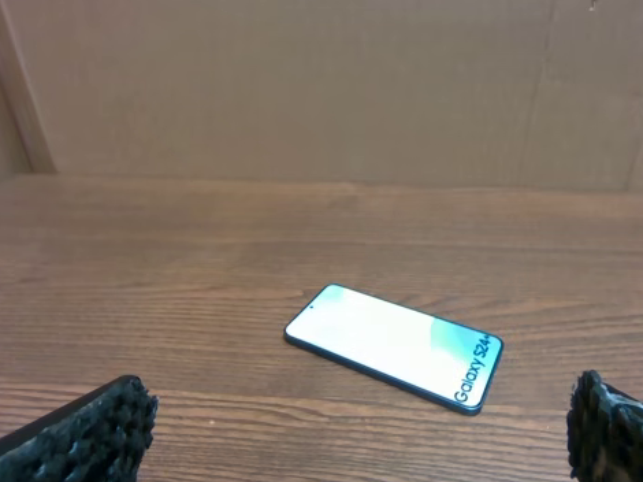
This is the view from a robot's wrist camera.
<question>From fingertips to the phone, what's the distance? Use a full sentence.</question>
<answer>Measured from the fingertips, the phone is 24.7 centimeters away.</answer>
